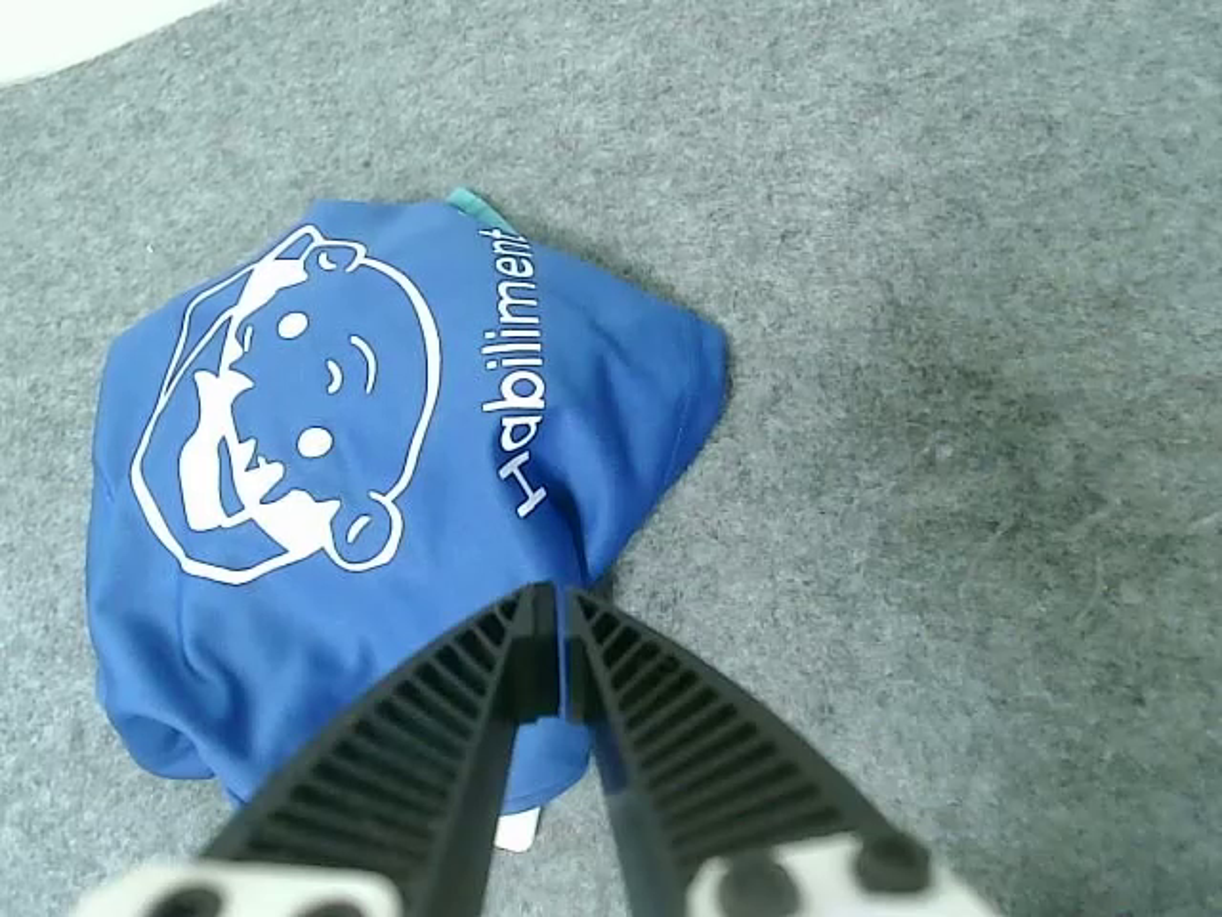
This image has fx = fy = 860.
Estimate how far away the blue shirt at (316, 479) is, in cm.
30.3
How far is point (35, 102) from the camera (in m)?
0.467
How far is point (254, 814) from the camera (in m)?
0.085
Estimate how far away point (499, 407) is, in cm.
26.8
